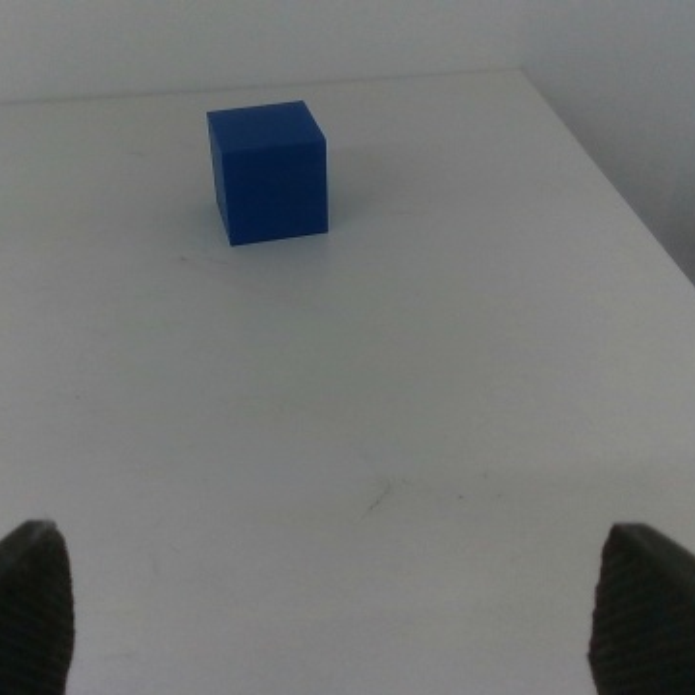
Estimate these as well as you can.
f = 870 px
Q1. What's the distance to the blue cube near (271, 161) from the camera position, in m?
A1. 0.422

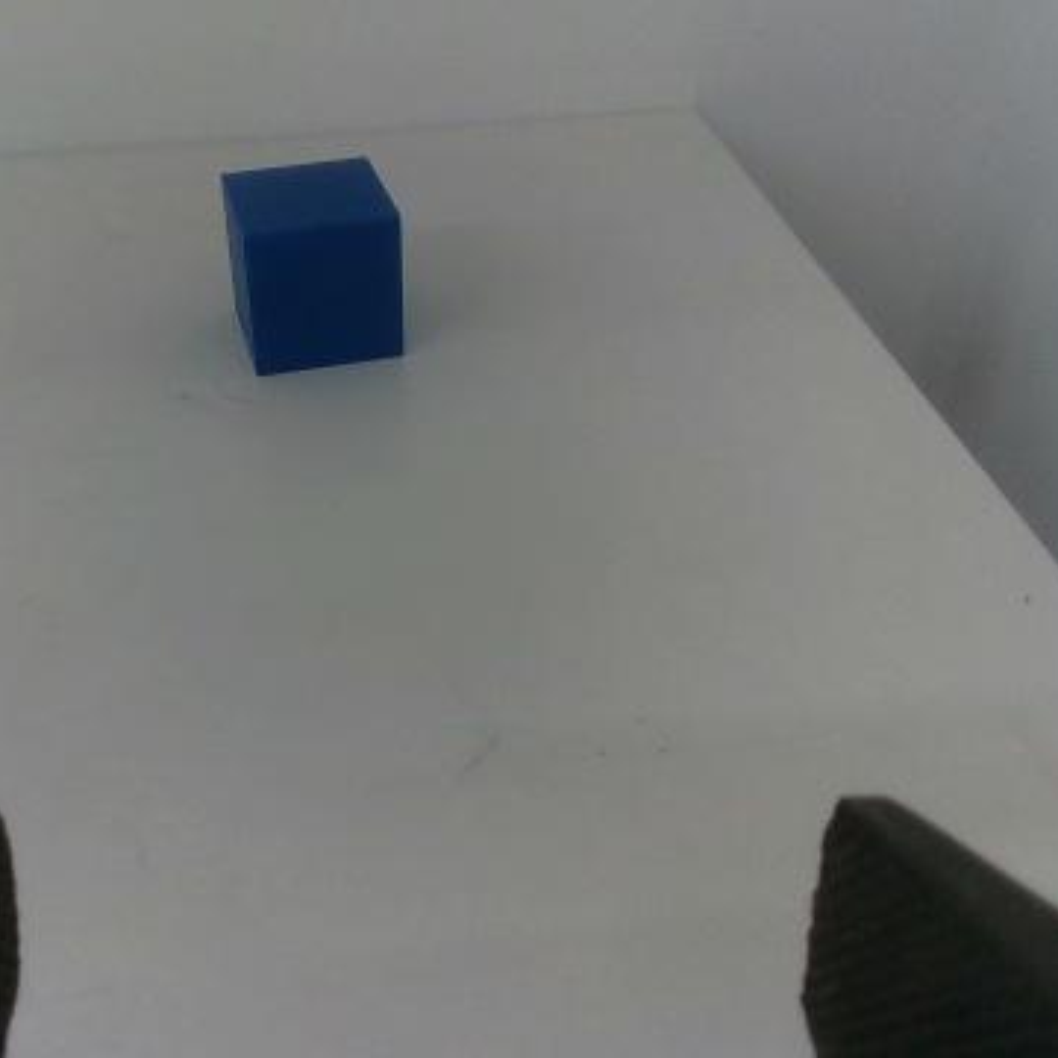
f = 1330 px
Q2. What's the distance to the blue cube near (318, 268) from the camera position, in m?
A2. 0.427

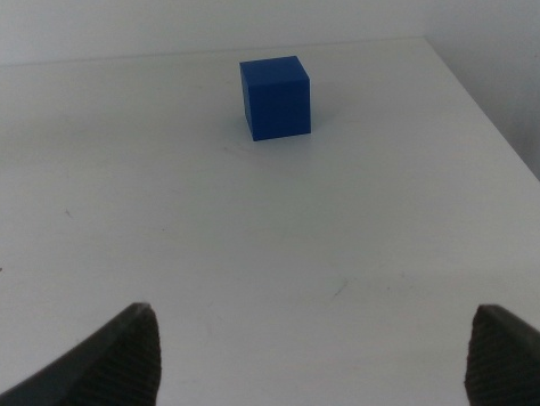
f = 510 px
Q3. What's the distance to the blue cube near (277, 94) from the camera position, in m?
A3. 0.423

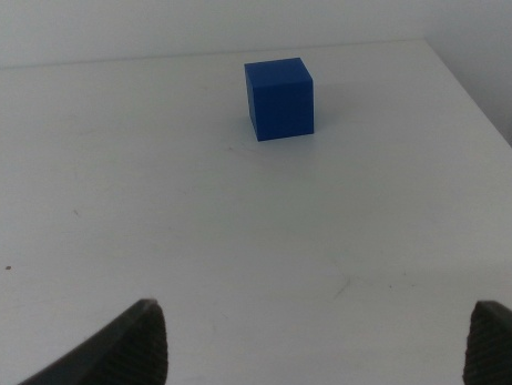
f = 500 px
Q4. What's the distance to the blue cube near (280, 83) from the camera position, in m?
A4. 0.418

